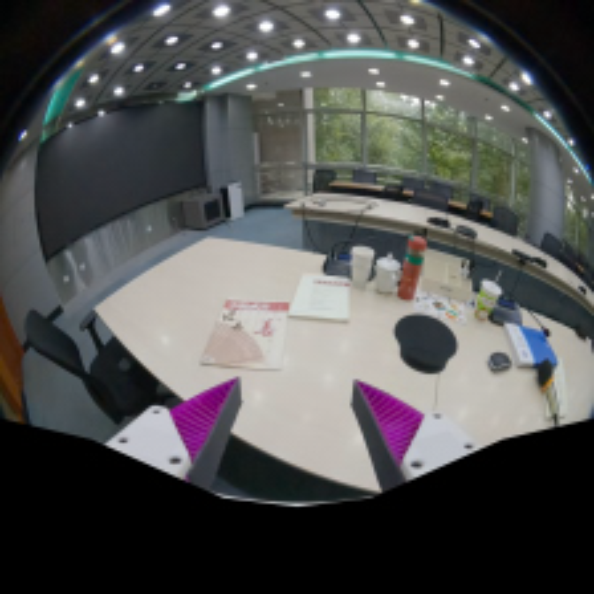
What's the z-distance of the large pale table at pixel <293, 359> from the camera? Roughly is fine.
approx. 22 inches
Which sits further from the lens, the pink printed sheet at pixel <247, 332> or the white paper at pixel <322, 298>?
the white paper
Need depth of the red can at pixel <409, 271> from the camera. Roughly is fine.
approx. 28 inches
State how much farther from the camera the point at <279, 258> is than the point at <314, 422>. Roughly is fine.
approx. 25 inches
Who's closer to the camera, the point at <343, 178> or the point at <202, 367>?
the point at <202, 367>
